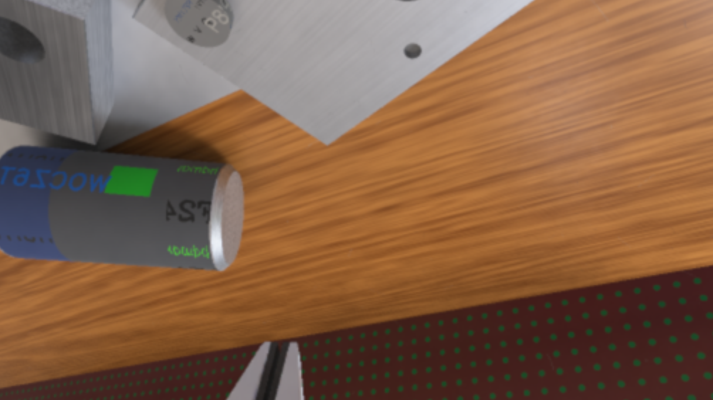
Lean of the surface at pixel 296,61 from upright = 90°
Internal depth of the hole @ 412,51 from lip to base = 4 mm
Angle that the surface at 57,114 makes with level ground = 0°
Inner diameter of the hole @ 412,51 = 8 mm
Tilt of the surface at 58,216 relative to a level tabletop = 47°
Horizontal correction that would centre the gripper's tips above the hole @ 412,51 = 43 mm
